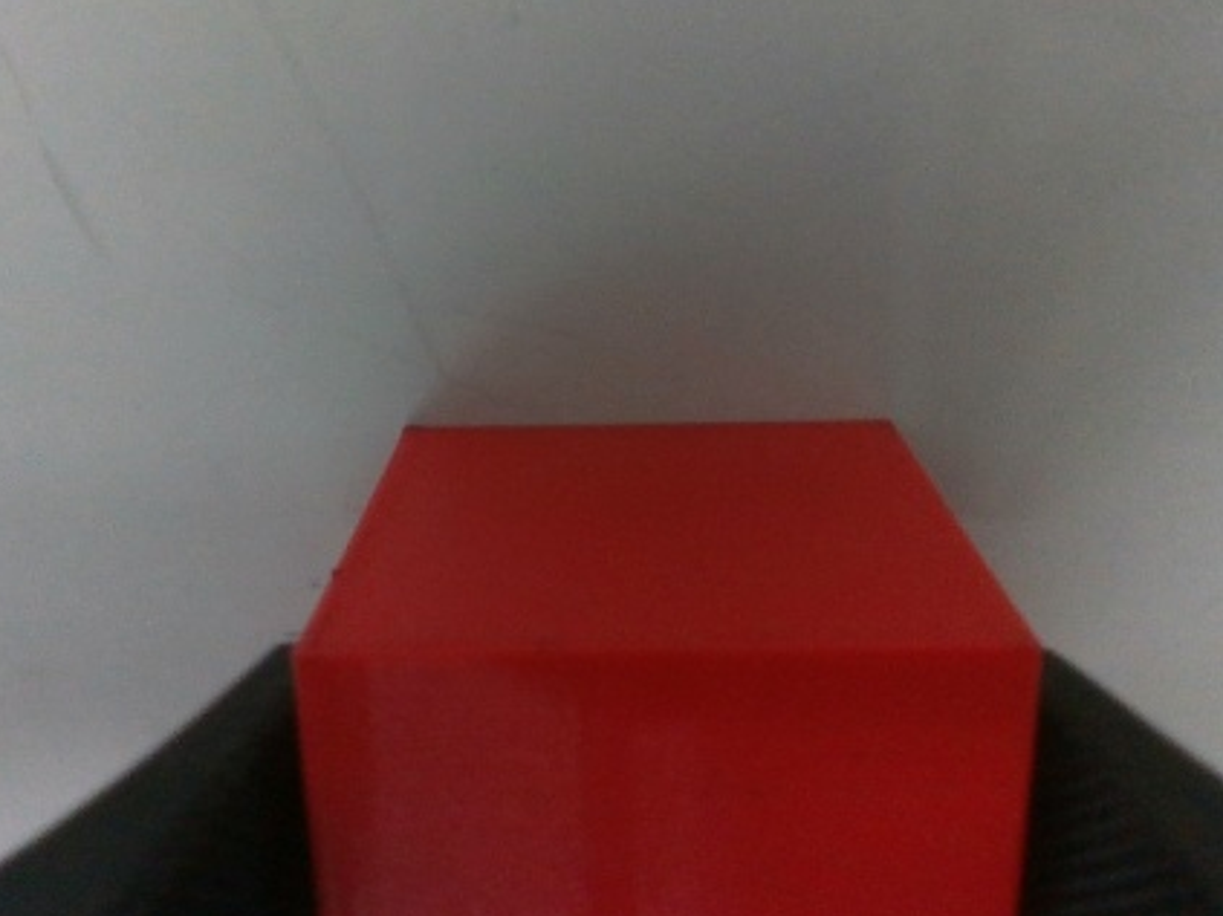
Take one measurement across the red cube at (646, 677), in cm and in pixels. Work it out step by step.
Physical size ≈ 5.2 cm
Endpoints: (296, 677), (1036, 677)
Size in pixels = 1036 - 296 = 740 px
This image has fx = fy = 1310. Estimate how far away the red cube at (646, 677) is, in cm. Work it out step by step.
Distance = focal length * physical size / size in pixels = 1310 * 5.2 / 740 = 9.2 cm
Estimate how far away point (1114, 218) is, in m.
0.128
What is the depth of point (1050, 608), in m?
0.142
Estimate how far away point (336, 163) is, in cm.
12.6
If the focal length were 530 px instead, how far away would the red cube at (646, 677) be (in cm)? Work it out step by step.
Distance = focal length * physical size / size in pixels = 530 * 5.2 / 740 = 3.7 cm
